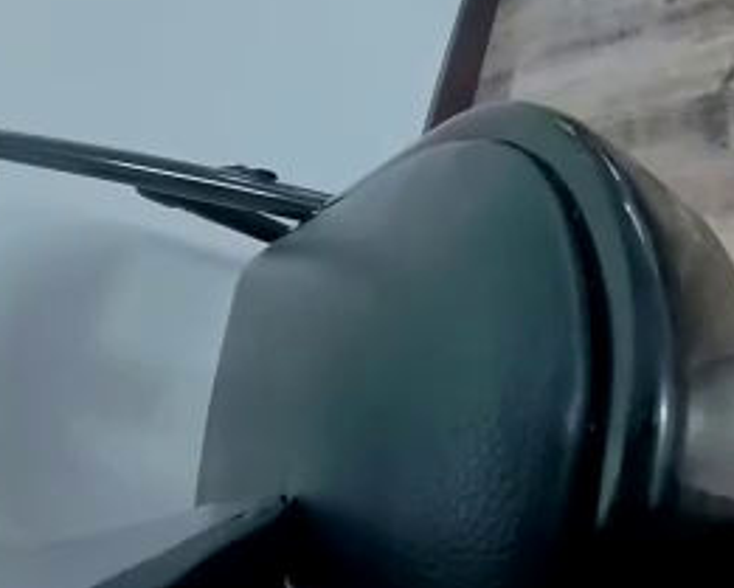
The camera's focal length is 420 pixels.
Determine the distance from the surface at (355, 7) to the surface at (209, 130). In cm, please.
36.7
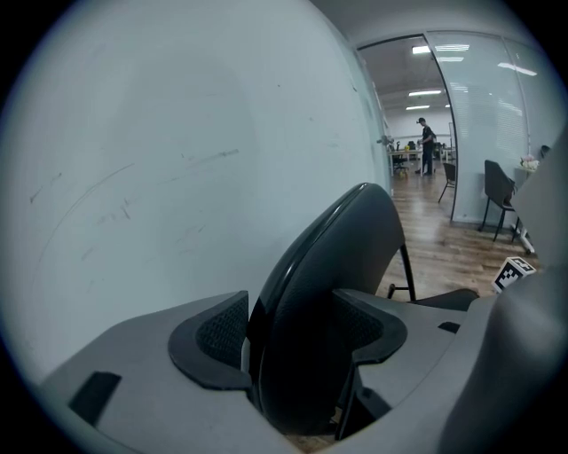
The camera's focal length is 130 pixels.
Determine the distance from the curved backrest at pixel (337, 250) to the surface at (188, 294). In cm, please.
20.6
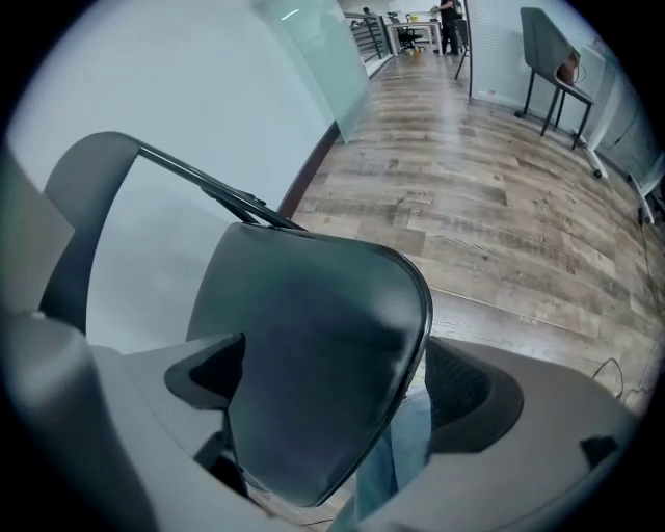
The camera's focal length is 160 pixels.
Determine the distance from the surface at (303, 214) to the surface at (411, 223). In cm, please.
52.5
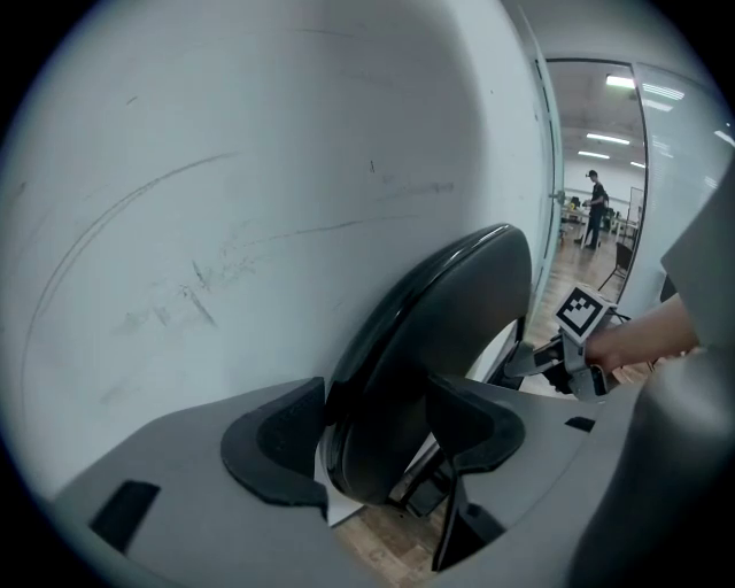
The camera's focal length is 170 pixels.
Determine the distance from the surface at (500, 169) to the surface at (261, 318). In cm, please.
31.0
